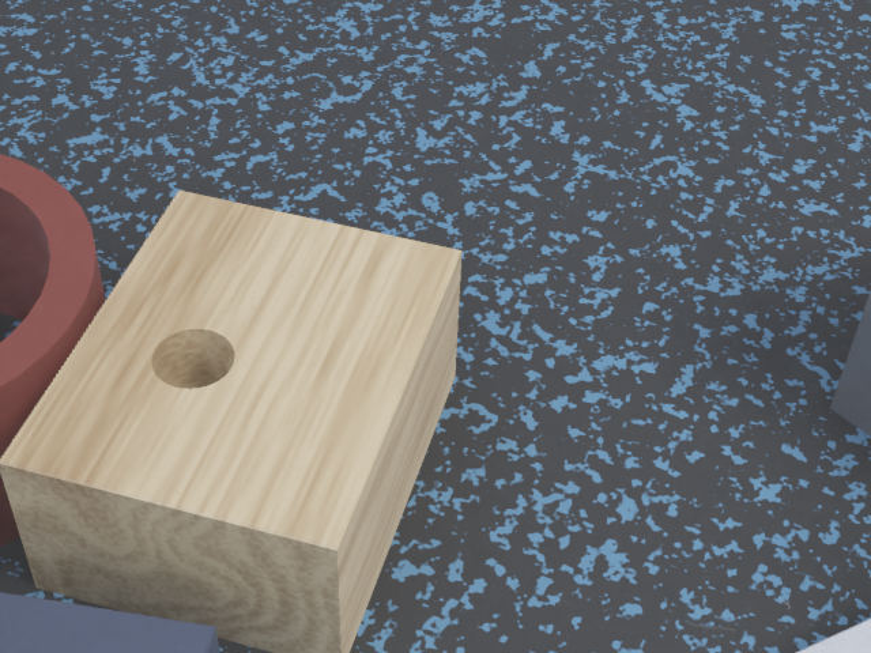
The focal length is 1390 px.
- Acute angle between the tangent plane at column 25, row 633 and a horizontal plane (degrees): 0
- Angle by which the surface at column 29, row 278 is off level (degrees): 90
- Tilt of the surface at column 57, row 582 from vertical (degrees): 0
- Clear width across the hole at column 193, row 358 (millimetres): 18
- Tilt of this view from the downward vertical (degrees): 45
